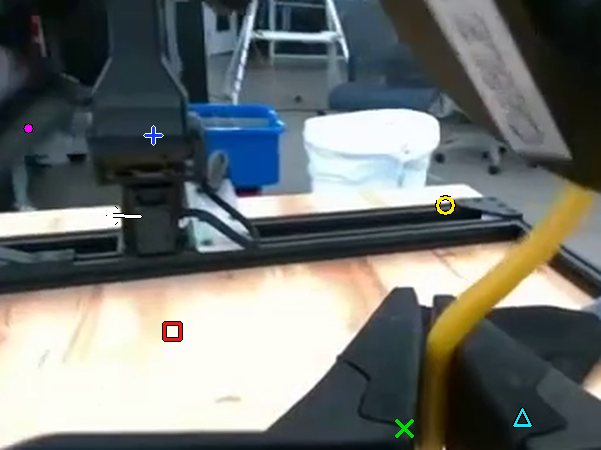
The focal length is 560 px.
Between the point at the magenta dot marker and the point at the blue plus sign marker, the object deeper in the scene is the point at the blue plus sign marker.
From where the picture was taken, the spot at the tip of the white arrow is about 0.614 metres away.
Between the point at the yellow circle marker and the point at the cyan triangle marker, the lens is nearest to the point at the cyan triangle marker.
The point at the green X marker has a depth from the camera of 0.058 metres.
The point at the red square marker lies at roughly 0.432 metres from the camera.
